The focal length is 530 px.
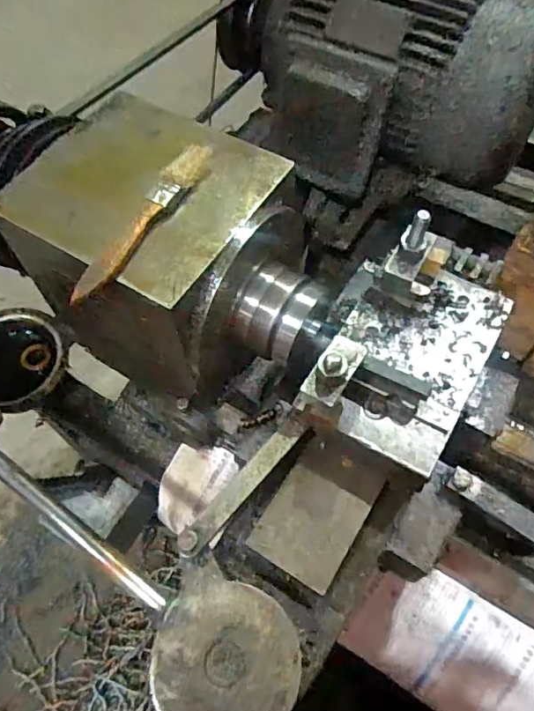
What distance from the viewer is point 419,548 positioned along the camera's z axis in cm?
40.4

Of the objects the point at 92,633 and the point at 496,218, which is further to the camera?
the point at 92,633

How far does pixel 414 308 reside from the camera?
44.2 centimetres

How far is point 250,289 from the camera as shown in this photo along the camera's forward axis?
0.394 meters

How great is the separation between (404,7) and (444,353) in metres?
0.355

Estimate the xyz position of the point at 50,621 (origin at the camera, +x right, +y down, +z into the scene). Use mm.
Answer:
(-486, 599, 1163)

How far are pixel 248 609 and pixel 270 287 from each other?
0.230 m

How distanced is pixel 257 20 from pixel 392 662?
71.3cm

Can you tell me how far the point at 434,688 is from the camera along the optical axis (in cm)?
47.8

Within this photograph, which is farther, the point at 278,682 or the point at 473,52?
the point at 473,52

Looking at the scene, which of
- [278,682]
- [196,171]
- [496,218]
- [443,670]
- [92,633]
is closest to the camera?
[278,682]

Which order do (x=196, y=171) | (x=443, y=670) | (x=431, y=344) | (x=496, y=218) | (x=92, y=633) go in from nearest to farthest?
(x=196, y=171) → (x=431, y=344) → (x=443, y=670) → (x=496, y=218) → (x=92, y=633)

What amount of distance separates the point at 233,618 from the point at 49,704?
100.9cm

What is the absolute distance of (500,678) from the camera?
46.3cm

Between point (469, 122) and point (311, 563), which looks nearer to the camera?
point (311, 563)

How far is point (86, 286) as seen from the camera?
0.335m

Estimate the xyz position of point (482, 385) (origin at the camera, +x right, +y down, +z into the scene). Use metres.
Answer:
(0.192, 0.027, 0.472)

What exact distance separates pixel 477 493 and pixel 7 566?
3.895ft

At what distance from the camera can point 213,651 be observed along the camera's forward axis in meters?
0.352

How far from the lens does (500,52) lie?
0.502m

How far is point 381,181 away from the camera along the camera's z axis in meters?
0.653

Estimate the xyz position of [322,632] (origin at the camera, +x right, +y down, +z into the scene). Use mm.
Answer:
(40, 201, 379)

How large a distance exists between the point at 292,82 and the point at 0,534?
120.7cm
